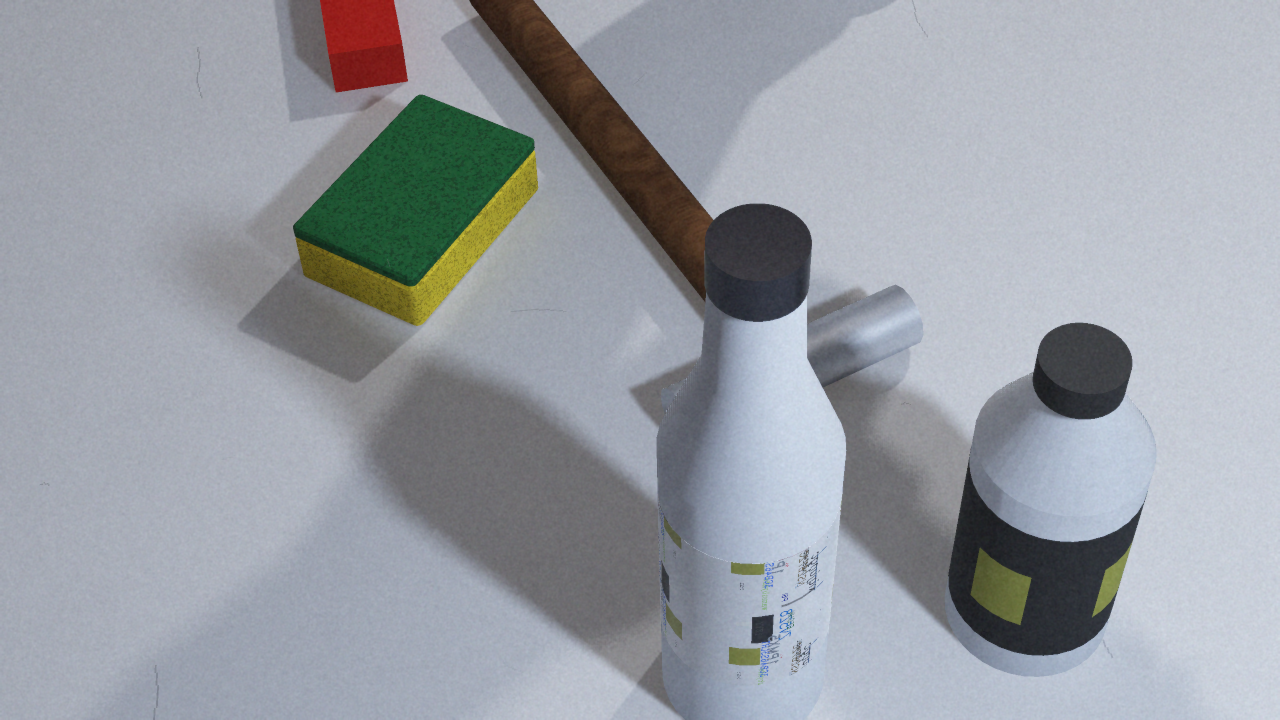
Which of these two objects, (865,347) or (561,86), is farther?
(561,86)

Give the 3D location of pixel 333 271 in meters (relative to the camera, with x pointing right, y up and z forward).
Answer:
(-0.132, 0.038, 0.834)

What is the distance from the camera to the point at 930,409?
2.617ft

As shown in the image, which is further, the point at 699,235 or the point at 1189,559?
the point at 699,235

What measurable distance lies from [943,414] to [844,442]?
193 millimetres

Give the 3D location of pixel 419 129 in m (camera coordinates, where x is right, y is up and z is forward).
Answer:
(-0.098, 0.103, 0.865)

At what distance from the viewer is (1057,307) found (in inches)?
32.74

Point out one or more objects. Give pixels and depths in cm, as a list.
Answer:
- bottle (749, 487): 58.9 cm

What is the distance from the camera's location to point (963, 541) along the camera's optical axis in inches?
27.20

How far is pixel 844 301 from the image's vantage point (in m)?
0.837

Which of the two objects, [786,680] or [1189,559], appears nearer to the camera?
[786,680]

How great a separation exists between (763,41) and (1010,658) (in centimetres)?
36.2

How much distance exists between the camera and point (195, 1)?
97.5cm

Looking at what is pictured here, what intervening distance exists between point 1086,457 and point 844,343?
0.175m

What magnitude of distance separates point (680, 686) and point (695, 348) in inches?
6.96

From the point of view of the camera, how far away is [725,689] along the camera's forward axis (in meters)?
0.675

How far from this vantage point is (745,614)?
25.04 inches

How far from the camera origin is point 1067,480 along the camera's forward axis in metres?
0.634
